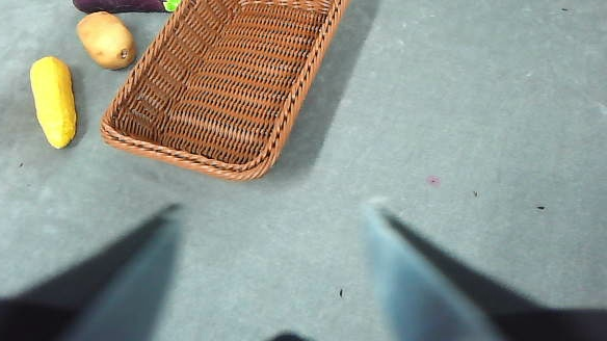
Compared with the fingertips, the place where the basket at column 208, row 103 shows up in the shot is higher.
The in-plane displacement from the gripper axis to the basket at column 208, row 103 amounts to 0.083 metres left and 0.098 metres down.
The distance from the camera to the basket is 0.530 metres.
